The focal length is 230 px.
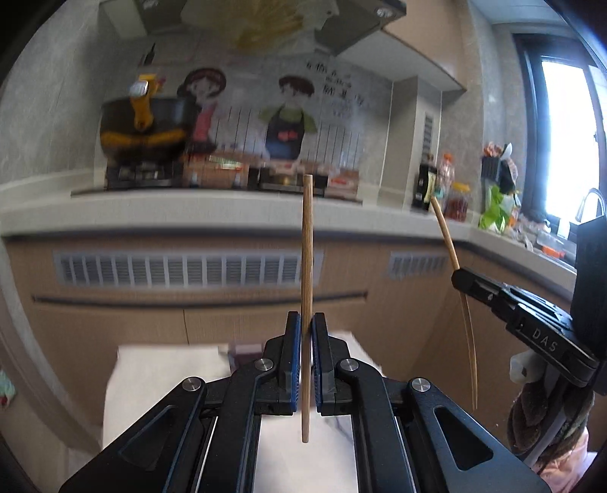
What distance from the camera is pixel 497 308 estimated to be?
0.12m

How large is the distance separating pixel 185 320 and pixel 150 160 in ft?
1.31

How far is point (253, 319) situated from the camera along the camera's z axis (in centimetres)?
48.8

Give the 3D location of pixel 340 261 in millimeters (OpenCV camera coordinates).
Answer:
(80, 11, 514)

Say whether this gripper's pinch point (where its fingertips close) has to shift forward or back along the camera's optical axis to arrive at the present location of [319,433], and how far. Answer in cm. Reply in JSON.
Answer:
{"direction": "forward", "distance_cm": 17.5}

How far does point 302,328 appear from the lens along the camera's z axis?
0.12m

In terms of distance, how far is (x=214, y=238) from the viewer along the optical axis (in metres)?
0.40

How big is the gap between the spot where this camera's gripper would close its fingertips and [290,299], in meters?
0.38

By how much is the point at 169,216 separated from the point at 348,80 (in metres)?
1.04

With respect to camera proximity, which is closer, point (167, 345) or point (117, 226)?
point (117, 226)

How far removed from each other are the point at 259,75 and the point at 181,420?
1.07 m

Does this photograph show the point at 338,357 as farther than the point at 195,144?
No

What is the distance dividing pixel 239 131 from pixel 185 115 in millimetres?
398

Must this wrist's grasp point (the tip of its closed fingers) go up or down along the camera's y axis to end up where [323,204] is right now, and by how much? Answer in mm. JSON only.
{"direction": "up", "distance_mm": 131}

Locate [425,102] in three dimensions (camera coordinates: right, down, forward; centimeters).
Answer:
(59.4, -75.8, 84.6)

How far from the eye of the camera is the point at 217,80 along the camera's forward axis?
2.277 ft

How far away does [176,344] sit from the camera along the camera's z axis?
43.5 centimetres

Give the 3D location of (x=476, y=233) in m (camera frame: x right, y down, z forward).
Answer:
(0.576, -0.076, 0.624)

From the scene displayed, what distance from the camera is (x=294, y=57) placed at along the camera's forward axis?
0.75 metres

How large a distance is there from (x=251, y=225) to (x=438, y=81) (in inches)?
45.73

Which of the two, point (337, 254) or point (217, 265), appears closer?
point (217, 265)

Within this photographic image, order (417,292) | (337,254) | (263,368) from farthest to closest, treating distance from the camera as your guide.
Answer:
1. (417,292)
2. (337,254)
3. (263,368)

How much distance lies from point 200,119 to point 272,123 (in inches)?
11.72

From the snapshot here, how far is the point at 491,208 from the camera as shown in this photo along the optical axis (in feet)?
2.55

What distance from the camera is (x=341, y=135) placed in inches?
38.36

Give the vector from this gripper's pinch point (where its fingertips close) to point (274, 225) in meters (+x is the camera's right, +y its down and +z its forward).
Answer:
(-0.052, -0.090, 0.272)

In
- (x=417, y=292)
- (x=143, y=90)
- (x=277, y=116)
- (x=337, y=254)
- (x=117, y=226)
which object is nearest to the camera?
(x=143, y=90)
